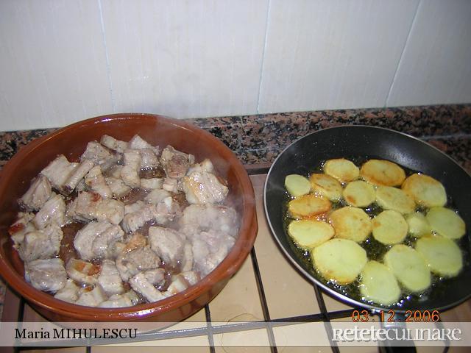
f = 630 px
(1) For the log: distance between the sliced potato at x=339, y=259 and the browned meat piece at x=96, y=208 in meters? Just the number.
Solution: 0.287
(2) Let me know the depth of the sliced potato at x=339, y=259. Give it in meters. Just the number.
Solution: 0.732
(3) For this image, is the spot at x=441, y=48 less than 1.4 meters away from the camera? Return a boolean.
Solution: true
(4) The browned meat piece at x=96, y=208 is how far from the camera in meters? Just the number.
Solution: 0.726
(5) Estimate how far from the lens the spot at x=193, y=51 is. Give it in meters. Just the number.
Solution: 0.747
